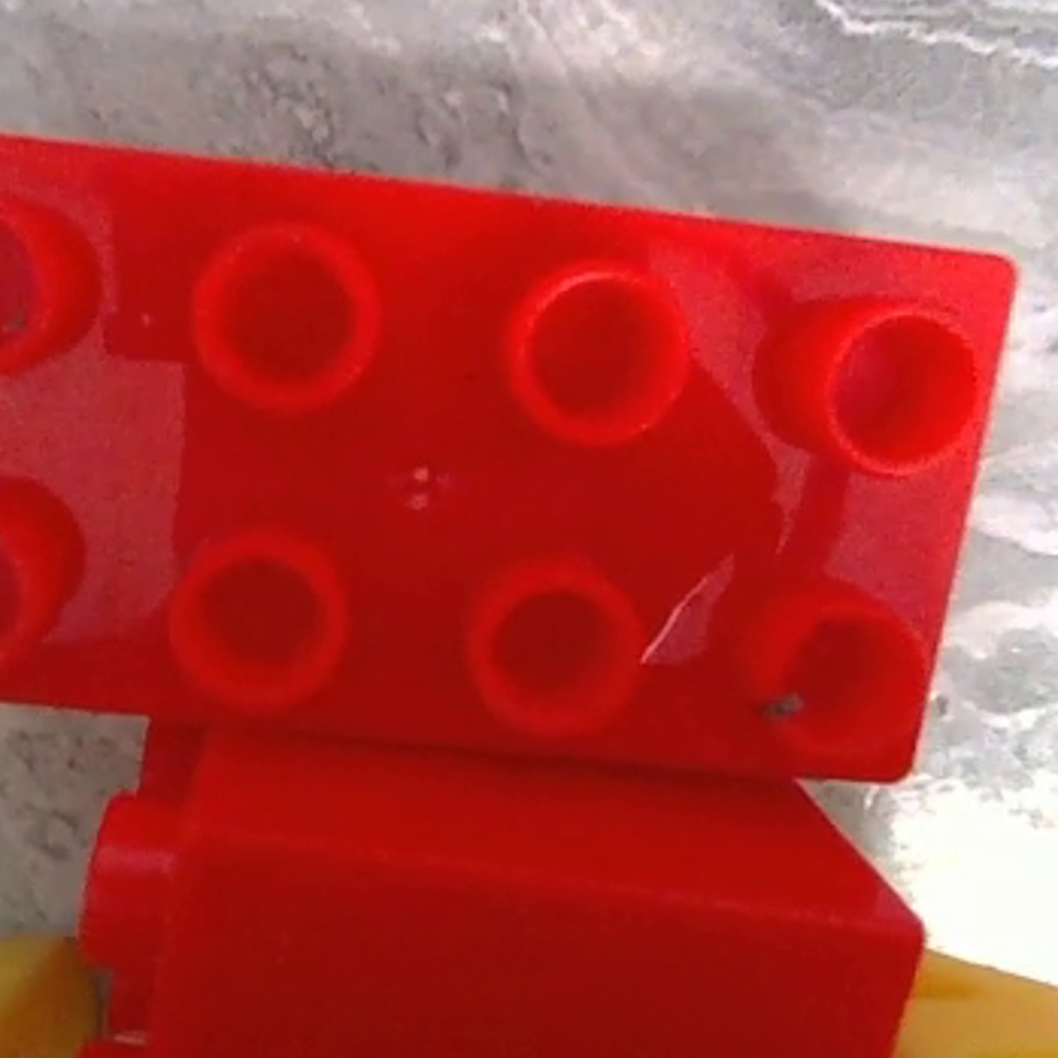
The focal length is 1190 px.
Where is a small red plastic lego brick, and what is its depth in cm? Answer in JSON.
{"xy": [231, 441], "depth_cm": 6.4}
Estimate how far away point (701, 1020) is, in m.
0.061
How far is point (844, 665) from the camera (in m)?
0.068
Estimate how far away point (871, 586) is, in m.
0.067
